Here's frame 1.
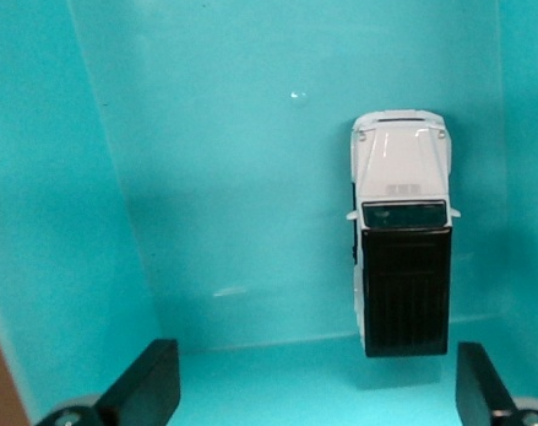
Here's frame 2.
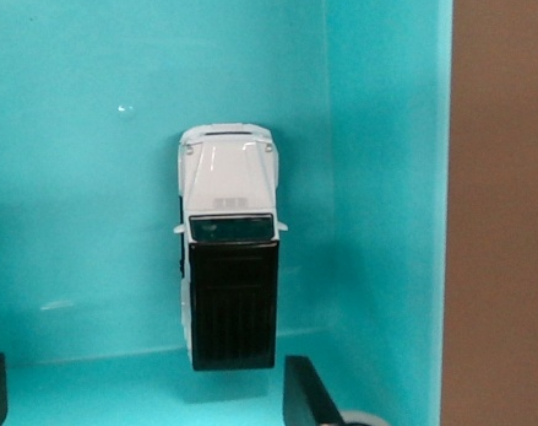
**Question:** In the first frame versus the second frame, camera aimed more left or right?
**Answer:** Left.

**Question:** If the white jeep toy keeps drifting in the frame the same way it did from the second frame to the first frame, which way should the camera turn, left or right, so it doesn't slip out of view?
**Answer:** Right.

